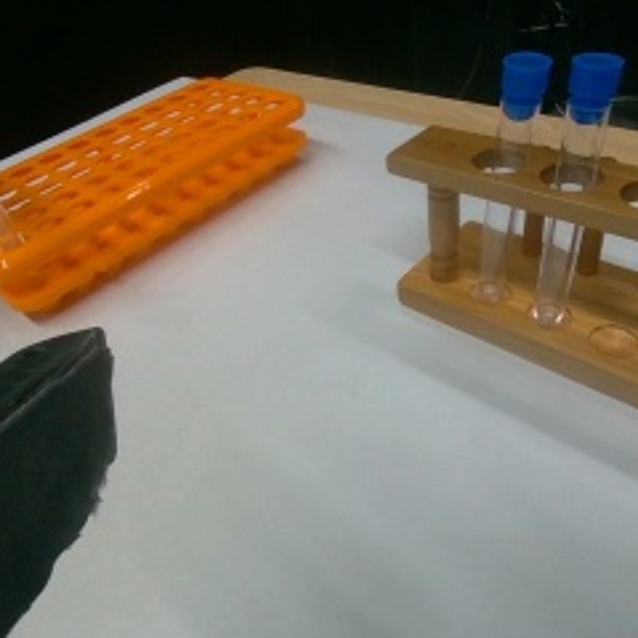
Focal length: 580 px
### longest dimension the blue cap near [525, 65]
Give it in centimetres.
2.2 cm

